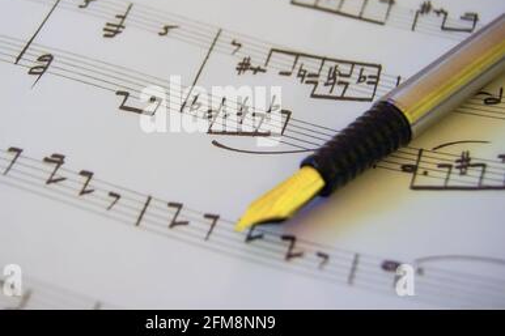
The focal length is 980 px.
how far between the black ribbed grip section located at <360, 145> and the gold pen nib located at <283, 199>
0.8 inches
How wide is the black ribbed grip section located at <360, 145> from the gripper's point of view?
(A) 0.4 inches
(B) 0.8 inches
A
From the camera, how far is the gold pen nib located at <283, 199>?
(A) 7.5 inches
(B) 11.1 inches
A
